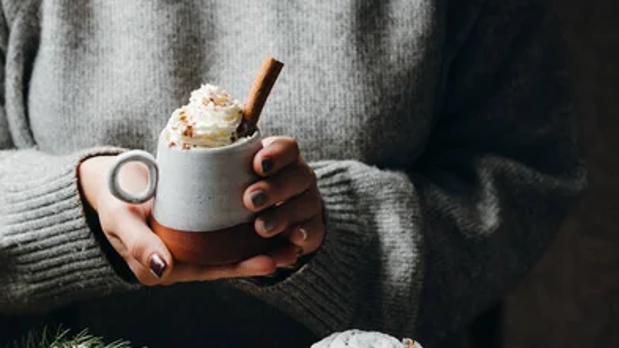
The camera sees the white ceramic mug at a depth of 134 centimetres.
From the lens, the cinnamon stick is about 132 centimetres away.
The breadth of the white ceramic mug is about 10 centimetres.
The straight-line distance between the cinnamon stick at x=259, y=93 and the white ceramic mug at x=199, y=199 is 9 centimetres.
